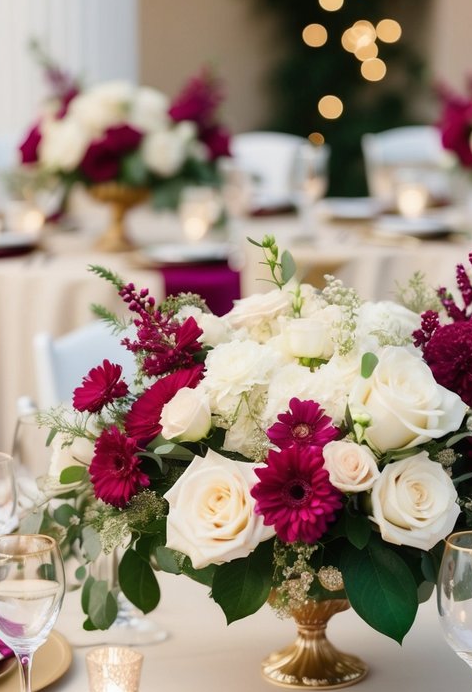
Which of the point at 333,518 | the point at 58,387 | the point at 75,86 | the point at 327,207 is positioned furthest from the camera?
the point at 327,207

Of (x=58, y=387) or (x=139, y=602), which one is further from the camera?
(x=58, y=387)

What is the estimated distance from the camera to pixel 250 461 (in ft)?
4.66

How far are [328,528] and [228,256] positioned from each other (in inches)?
95.9

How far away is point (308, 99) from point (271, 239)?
600cm

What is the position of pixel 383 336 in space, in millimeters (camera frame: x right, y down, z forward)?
(142, -9, 1445)

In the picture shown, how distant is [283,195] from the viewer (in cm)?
519

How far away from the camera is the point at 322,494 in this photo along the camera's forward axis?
4.26 feet

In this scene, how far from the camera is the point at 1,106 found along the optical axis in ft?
18.2

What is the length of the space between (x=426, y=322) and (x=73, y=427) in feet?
1.20

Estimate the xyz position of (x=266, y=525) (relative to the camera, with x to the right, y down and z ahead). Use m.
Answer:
(0.03, 0.16, 1.34)

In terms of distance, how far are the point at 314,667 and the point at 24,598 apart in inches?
14.5

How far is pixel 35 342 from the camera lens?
2.53 metres

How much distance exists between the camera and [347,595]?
136 cm

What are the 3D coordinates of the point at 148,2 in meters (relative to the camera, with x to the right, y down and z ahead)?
(-0.41, -1.61, 7.12)

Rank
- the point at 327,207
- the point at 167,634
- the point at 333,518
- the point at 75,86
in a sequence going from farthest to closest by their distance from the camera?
the point at 327,207, the point at 75,86, the point at 167,634, the point at 333,518

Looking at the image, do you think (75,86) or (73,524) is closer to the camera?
(73,524)

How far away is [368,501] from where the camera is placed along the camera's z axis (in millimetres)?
1360

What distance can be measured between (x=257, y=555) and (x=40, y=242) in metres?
2.72

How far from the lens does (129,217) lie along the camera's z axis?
4.77m

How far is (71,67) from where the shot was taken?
18.2 ft

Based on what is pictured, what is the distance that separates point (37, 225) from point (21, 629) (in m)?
2.81

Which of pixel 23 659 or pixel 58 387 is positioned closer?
pixel 23 659
